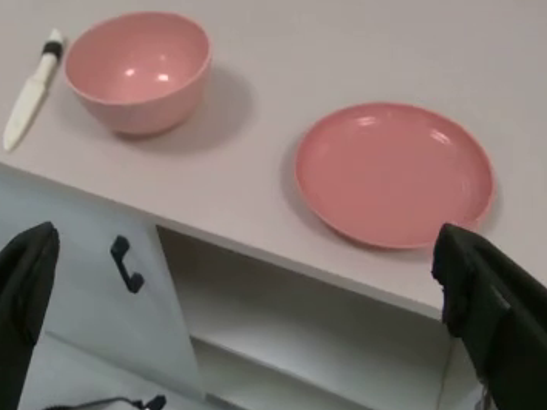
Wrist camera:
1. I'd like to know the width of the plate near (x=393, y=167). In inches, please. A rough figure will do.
6 inches.
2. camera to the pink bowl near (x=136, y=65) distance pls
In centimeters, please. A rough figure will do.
54 centimeters.
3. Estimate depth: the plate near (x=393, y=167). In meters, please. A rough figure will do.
0.46 meters.
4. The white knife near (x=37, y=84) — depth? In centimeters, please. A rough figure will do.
57 centimeters.
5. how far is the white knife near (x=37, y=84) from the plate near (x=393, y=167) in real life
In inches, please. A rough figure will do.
16 inches.
